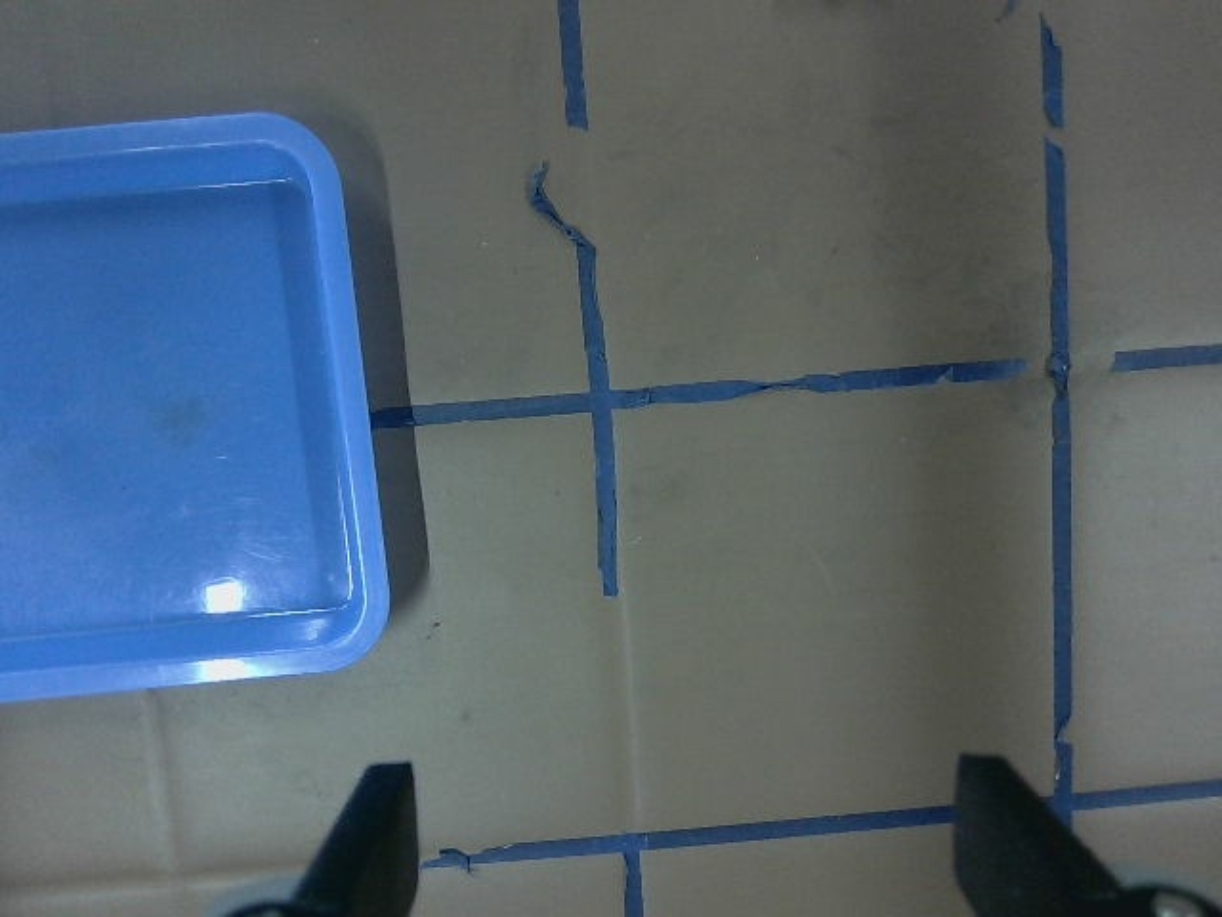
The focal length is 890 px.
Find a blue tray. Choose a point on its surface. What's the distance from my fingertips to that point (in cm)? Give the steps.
Where the fingertips would meet: at (681, 780), depth ≈ 16.0 cm
Blue tray: at (193, 524), depth ≈ 44.7 cm
Forward = object depth - fingertip depth = 44.7 - 16.0 = 28.7 cm
Right of the fingertips ≈ -22.4 cm
Down from the fingertips ≈ -2.6 cm
Straight-line distance = √(forward² + right² + down²) = √(28.7² + (-22.4)² + (-2.6)²) = 36.5 cm
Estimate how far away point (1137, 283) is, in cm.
45.2
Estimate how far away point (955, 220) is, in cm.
44.5
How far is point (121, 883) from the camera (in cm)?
46.9
